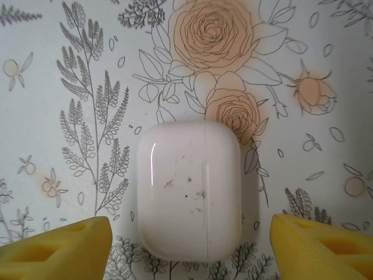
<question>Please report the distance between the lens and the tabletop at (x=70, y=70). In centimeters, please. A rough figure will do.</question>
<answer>11 cm</answer>
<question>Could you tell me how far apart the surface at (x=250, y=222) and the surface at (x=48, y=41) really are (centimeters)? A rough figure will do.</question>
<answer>13 cm</answer>
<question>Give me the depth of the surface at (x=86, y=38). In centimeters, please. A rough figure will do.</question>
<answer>11 cm</answer>
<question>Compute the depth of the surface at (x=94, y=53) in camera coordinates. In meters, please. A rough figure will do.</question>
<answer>0.11 m</answer>
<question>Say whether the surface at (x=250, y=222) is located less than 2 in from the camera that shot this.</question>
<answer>no</answer>
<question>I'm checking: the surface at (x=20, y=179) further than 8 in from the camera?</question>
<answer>no</answer>
